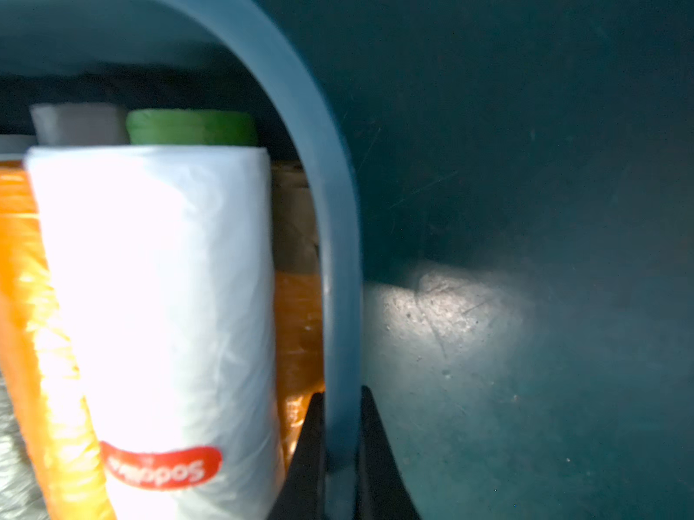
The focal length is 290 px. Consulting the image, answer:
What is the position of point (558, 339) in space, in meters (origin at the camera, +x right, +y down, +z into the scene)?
(0.086, 0.030, 0.128)

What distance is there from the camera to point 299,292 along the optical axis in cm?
8.3

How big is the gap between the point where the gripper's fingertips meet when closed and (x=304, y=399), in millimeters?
15

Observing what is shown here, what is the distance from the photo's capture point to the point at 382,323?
0.142 meters

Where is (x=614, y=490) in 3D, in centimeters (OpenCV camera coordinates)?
(11.9, 9.6, 14.4)

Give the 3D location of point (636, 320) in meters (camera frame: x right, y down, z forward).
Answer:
(0.109, 0.021, 0.120)

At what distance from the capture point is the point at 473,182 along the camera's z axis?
0.378 ft

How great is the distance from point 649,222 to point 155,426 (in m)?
0.159

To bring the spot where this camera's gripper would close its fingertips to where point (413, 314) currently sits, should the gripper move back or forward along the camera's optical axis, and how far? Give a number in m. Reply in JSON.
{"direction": "forward", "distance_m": 0.041}

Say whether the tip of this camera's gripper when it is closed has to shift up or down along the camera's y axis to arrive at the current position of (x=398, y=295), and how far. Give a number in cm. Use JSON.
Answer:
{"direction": "up", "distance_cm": 3.3}

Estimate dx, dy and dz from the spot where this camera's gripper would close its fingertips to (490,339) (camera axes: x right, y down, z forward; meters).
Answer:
(0.064, -0.015, 0.037)

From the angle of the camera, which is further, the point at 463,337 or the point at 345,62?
the point at 463,337

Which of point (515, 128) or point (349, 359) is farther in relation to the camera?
point (515, 128)

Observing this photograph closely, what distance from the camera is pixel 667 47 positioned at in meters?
0.093

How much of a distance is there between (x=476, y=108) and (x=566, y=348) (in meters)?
0.097

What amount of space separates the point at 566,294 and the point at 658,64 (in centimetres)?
7.4

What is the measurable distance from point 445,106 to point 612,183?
0.204 feet

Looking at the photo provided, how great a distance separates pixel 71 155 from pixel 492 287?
0.137 metres

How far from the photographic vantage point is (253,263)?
0.060 m

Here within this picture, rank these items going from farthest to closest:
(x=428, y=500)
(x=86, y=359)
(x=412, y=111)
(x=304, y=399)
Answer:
(x=428, y=500), (x=412, y=111), (x=304, y=399), (x=86, y=359)

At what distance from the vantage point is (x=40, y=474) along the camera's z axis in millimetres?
87

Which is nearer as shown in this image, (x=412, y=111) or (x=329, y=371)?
(x=329, y=371)

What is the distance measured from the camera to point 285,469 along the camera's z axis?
8.9 centimetres

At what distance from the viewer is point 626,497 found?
0.144 metres

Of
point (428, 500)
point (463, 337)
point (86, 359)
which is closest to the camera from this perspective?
point (86, 359)

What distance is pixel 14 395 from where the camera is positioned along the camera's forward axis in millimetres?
80

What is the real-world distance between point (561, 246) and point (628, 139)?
0.122 feet
